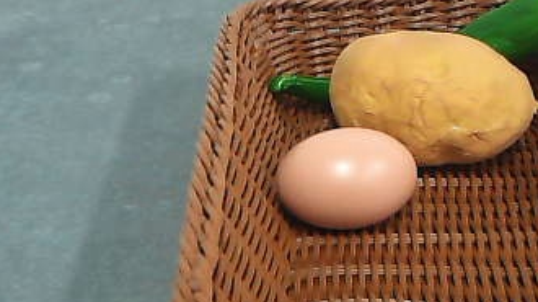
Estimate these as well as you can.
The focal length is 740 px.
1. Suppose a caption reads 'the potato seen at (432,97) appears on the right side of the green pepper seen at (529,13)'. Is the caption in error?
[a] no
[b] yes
b
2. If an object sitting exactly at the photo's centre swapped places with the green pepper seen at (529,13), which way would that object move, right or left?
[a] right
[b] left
a
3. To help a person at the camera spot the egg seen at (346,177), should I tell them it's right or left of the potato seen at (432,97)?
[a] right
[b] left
b
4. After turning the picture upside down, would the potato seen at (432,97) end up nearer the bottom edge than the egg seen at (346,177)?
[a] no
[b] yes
b
